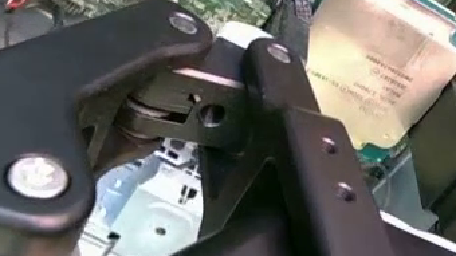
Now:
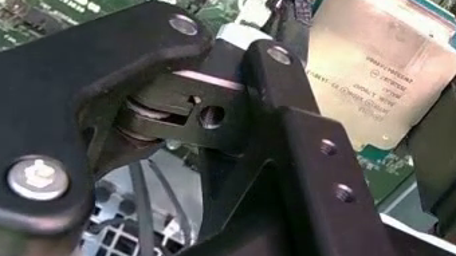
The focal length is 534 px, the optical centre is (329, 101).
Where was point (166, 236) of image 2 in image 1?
hidden
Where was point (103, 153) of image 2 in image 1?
on the gripper
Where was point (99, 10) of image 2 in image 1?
out of view
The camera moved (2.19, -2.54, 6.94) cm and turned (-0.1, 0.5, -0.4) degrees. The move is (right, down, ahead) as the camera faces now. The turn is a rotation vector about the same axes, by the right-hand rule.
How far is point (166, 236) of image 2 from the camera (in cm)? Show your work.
Match in image 1: hidden, so can't triangulate
Depth ~ 31.9 cm
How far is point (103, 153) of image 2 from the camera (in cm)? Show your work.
Match in image 1: it moves with the camera, so can't triangulate
Depth ~ 9.8 cm
